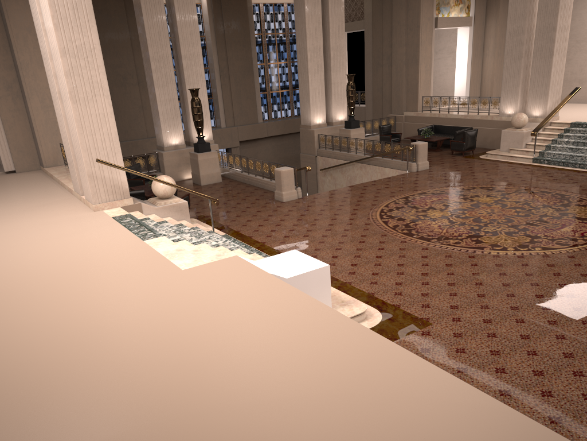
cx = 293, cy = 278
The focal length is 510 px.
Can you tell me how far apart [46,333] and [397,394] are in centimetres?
346

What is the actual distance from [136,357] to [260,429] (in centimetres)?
156

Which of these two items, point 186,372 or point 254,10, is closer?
point 186,372

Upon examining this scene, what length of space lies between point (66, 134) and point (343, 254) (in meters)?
5.85

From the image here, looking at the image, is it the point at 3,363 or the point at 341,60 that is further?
the point at 341,60

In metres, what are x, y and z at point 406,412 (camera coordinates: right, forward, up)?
(0.78, 3.49, -0.92)

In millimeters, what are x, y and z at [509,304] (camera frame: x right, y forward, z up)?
(2967, 6943, -357)

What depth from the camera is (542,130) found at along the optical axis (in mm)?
16266

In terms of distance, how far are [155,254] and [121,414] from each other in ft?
11.7

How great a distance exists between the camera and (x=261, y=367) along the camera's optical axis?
4135mm

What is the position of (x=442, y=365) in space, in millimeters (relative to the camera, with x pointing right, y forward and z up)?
(1678, 5698, -979)

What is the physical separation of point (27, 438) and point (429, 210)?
9702 millimetres

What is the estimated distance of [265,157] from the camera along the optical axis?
86.2 ft

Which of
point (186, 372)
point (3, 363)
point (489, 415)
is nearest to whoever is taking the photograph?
point (489, 415)

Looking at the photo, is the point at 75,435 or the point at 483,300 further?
the point at 483,300

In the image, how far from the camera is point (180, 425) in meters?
3.53

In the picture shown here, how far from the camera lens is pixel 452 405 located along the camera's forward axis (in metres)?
3.53

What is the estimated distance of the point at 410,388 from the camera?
374 centimetres

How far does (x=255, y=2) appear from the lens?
23912 millimetres

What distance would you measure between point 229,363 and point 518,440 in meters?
2.25

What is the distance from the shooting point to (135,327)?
4.97 m

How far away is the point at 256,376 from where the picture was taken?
4.02 m

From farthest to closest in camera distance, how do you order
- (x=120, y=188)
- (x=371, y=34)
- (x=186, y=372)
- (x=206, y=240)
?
1. (x=371, y=34)
2. (x=120, y=188)
3. (x=206, y=240)
4. (x=186, y=372)
